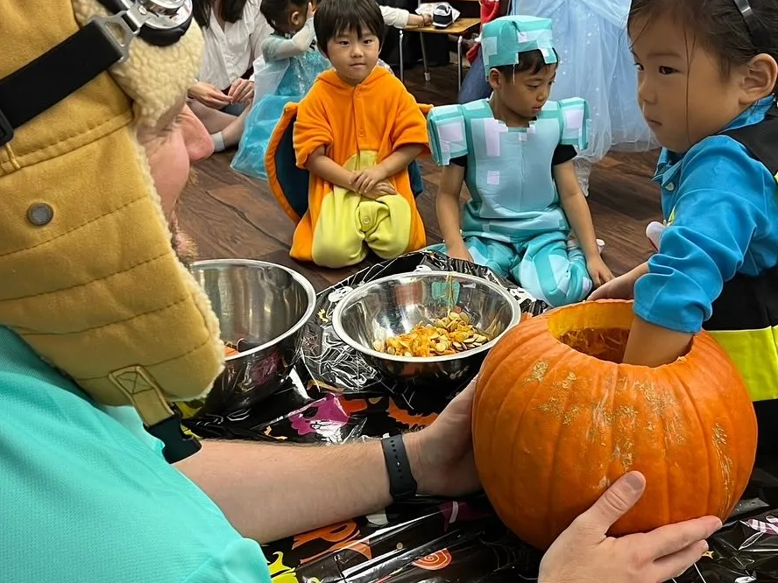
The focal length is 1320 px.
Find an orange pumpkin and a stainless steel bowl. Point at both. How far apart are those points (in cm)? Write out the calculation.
Orange pumpkin: pixel (606, 424), depth ≈ 136.3 cm
Stainless steel bowl: pixel (416, 309), depth ≈ 189.0 cm
Offset in the image plane ≈ 23.0 cm
Depth offset = 189.0 - 136.3 = 52.7 cm
Straight-line distance = √(offset in the image plane² + depth offset²) = √(23.0² + 52.7²) = 57.5 cm
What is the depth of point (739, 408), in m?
1.408
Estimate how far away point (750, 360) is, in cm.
153.1
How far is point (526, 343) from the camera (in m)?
1.443
